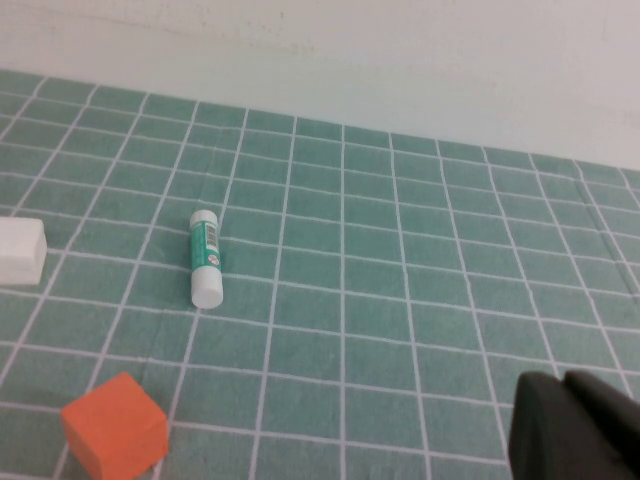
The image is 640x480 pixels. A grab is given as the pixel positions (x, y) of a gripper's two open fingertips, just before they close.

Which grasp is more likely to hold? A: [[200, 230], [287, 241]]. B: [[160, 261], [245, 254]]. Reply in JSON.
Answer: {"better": "B", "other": "finger_hits_object"}

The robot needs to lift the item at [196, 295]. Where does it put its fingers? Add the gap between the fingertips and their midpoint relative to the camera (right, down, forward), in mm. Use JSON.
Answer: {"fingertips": [[174, 261], [232, 262]], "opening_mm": 41, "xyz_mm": [-78, 10, 439]}

